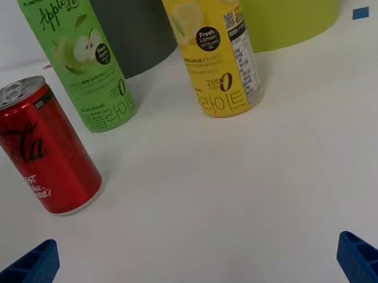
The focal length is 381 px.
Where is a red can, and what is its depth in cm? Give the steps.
Position in the image: (40, 146)
Edges: (5, 87), (83, 205)
Size in the image = √((83 - 5)² + (205 - 87)²) = 141 px
Physical size ≈ 11.0 cm
Depth = focal length × physical size / size in the image = 381 × 11.0 / 141 = 29.7 cm
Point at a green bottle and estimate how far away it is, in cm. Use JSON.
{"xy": [74, 47], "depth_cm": 37.1}
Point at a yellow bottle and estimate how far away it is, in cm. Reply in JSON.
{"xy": [205, 8], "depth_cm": 30.5}
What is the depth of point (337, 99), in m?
0.33
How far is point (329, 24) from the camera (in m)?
0.47
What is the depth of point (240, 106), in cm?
35.2
